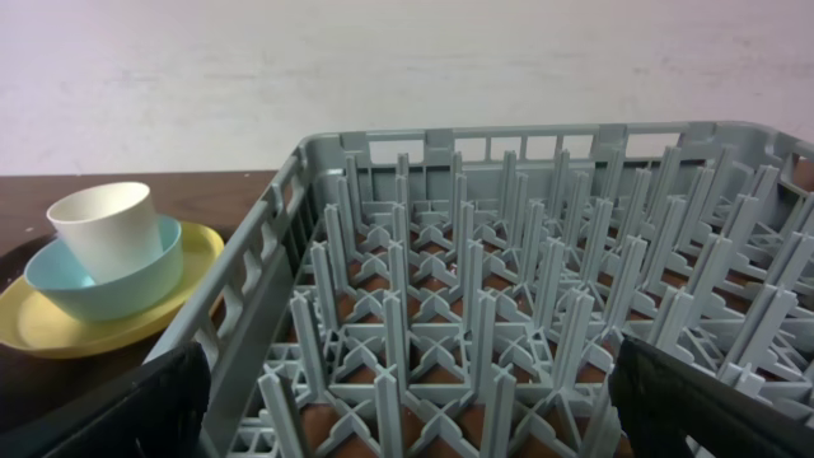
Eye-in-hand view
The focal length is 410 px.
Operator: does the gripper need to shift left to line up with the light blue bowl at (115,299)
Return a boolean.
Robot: True
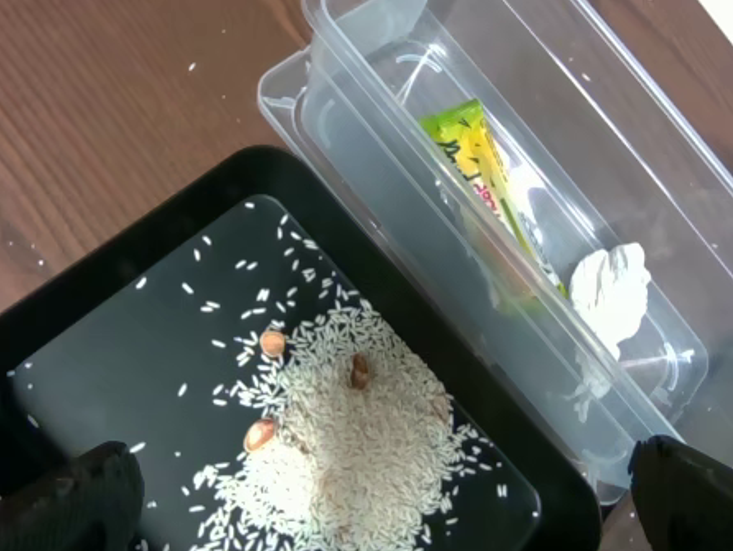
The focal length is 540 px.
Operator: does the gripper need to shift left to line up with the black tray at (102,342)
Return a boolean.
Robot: True
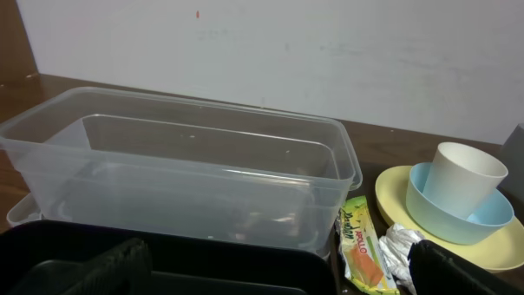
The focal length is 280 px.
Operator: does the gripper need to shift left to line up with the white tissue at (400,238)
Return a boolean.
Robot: False
